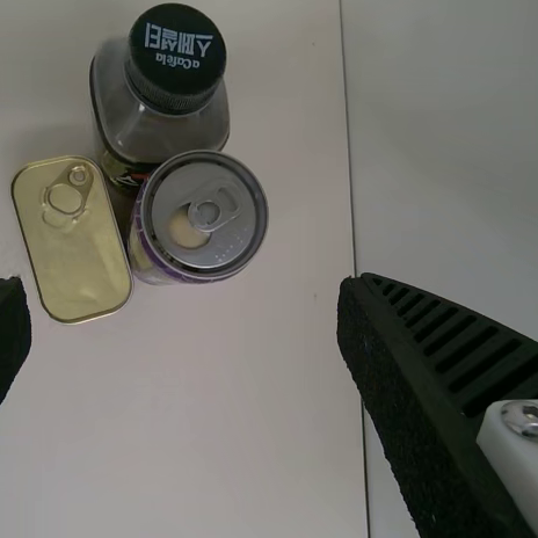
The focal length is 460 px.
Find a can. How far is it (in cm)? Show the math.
Pixel: (198, 222)
Opposite edges: (132, 217), (267, 217)
Apparent size = 267 - 132 = 135 px
Physical size: about 5.7 cm
Depth = focal length * physical size / apparent size = 460 * 5.7 / 135 = 19.4 cm
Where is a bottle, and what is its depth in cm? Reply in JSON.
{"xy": [160, 103], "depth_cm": 18.7}
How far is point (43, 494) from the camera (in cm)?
30.5
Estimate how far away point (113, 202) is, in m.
0.303
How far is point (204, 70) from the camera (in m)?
0.181
